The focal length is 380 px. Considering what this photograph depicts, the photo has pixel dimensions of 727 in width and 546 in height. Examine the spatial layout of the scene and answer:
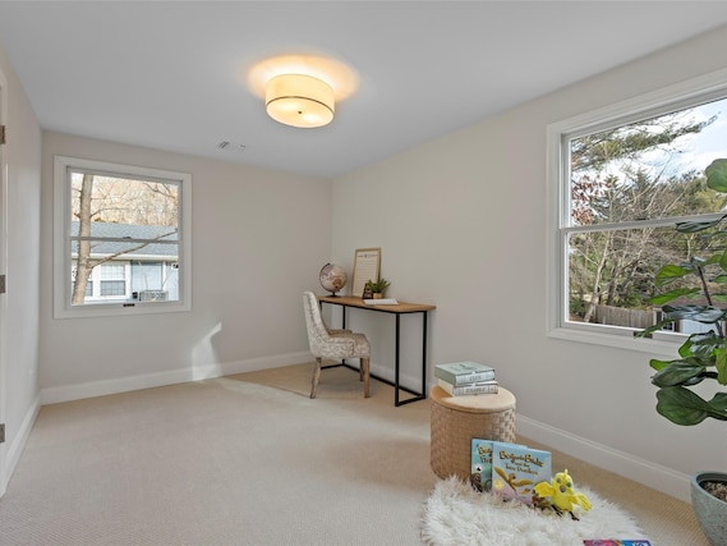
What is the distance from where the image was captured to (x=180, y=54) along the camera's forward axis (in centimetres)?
210

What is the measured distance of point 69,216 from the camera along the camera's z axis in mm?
3423

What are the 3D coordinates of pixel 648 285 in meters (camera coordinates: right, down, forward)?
(1.60, 0.07, 2.07)

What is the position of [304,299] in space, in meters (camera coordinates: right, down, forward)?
(-0.51, 0.24, 3.39)

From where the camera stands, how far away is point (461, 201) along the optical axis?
10.1ft

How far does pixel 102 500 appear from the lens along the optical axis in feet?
6.24

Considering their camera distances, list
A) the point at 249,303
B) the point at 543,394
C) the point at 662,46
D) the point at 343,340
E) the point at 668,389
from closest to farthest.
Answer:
the point at 668,389 < the point at 662,46 < the point at 543,394 < the point at 343,340 < the point at 249,303

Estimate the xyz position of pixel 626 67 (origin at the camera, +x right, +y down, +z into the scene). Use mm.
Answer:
(1482, -1158, 2085)

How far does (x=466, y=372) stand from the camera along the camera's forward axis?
2144 millimetres

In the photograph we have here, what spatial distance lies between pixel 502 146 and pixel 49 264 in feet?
12.5

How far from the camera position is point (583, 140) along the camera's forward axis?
238 centimetres

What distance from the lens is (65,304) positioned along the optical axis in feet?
11.1

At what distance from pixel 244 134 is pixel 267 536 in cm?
292

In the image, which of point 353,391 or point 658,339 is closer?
point 658,339

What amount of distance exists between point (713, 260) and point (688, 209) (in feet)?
2.19

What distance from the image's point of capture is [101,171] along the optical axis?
3.55 meters

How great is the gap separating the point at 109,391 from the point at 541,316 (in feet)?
12.1

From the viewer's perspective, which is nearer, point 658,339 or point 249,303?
point 658,339

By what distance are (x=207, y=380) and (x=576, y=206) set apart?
364cm

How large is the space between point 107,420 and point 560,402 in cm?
322

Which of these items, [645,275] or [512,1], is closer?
[512,1]

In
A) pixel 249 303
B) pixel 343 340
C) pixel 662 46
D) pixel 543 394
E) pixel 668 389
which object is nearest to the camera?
pixel 668 389

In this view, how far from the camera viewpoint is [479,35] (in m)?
1.87
